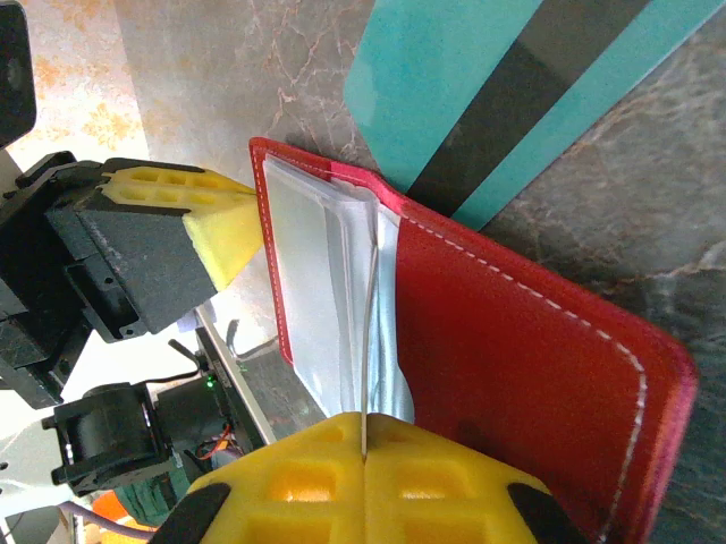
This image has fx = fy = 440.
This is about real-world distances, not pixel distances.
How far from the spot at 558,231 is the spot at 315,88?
8.8 cm
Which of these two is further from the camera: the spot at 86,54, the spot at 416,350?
the spot at 86,54
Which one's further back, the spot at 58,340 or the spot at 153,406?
the spot at 153,406
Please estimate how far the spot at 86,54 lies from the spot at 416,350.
61.8 cm
